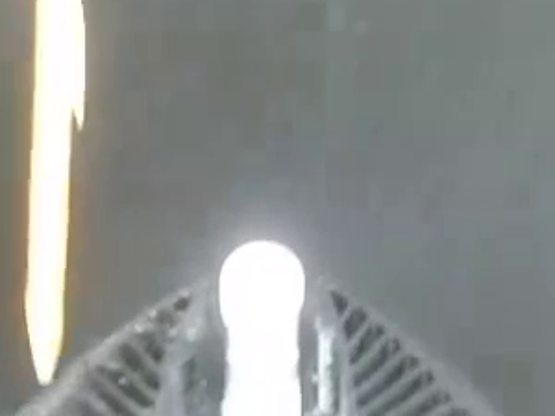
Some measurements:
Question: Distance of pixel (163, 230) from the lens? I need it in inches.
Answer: roughly 12.3 inches

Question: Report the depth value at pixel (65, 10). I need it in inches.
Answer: roughly 12.4 inches

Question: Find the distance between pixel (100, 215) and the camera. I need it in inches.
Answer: roughly 12.1 inches

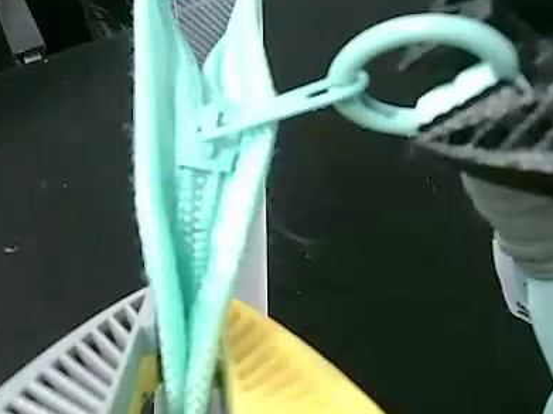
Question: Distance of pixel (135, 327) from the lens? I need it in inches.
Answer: roughly 4.5 inches

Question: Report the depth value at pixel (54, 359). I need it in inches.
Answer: roughly 4.2 inches

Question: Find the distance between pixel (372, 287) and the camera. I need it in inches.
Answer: roughly 13.5 inches

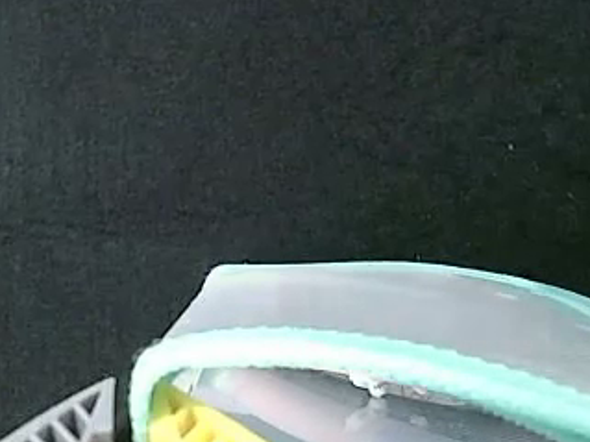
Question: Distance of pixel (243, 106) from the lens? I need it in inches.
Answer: roughly 10.6 inches

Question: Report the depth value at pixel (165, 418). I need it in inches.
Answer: roughly 5.0 inches

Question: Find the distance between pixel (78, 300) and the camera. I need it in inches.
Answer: roughly 10.1 inches

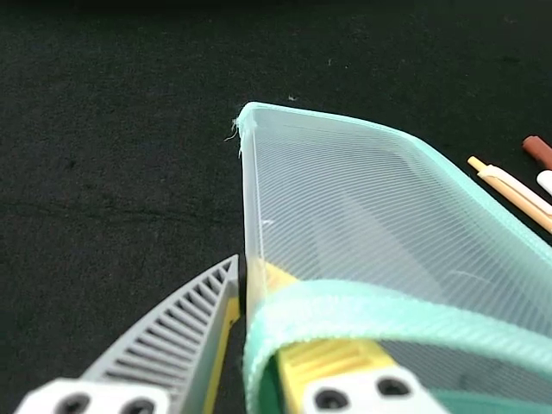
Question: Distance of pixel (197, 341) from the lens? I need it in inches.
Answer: roughly 3.7 inches

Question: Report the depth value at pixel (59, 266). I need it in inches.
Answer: roughly 9.9 inches

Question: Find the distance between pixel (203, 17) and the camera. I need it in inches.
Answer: roughly 15.0 inches

